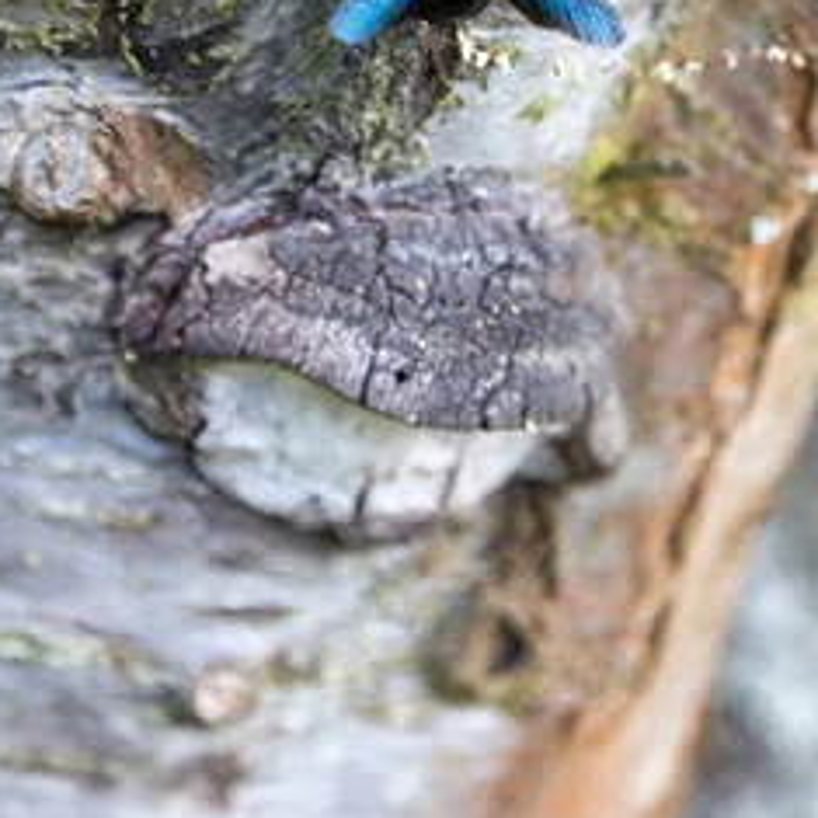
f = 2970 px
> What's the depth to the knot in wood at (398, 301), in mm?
~359 millimeters
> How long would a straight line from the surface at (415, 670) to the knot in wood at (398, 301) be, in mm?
~75 millimeters
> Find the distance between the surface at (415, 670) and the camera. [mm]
~412 millimeters
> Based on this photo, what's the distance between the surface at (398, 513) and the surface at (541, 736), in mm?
~62 millimeters
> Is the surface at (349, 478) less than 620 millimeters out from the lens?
yes
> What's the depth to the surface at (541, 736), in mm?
~430 millimeters
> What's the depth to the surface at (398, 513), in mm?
~384 millimeters
